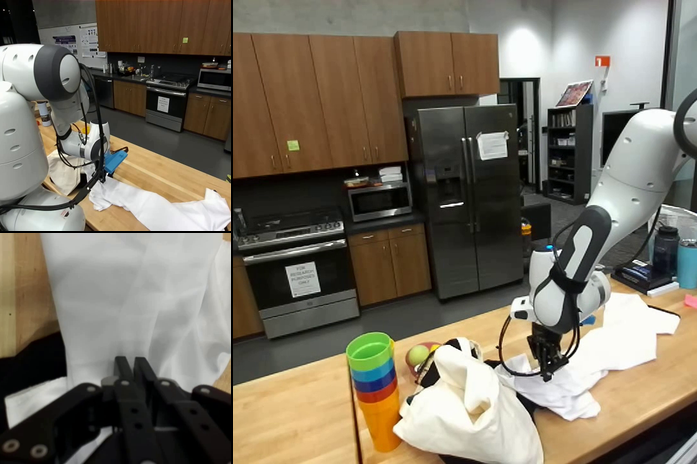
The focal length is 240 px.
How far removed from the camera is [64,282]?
0.174 meters

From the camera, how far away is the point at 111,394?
0.409 feet

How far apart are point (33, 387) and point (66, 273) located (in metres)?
0.098

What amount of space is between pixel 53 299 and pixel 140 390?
10.8 cm

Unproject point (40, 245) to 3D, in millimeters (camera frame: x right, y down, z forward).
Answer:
(-59, -81, 180)

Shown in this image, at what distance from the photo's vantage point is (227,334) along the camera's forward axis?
21.1cm

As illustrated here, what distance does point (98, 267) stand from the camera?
0.175m

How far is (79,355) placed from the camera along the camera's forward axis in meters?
0.184

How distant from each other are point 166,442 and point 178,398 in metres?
0.030

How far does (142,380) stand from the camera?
149 millimetres

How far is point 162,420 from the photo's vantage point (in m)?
0.121

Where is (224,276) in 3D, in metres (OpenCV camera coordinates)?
(0.088, -0.058, 0.203)

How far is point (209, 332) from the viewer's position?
0.699 feet

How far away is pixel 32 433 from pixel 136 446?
0.039 meters

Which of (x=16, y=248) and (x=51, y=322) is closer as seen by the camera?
(x=16, y=248)

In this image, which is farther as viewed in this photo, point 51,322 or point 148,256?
point 51,322

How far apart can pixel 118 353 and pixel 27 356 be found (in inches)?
3.17

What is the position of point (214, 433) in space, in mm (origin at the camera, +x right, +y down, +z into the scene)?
(34, 30, 87)

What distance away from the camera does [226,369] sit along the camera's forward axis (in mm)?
237

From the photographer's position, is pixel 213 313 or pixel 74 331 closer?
pixel 74 331
